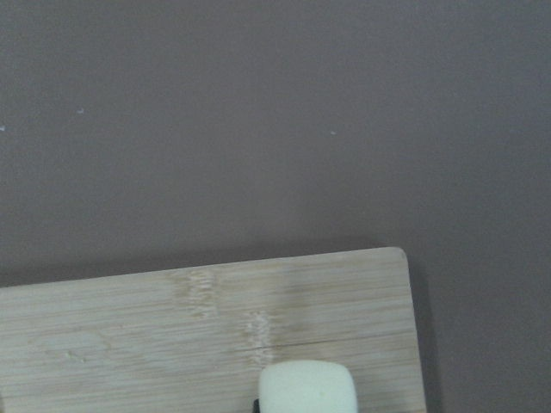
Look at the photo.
The z-distance from the camera to pixel [12, 151] is 7.1 inches.
The estimated depth of pixel [428, 262] from the camera is 7.0 inches.
The camera sees pixel [457, 132] at a depth of 7.3 inches.
distance from pixel [457, 132] to pixel [52, 157] is roughly 7.3 inches
Seen from the camera, pixel [417, 280] lies at a depth of 7.0 inches.
Pixel [250, 224] sits 7.0 inches from the camera.
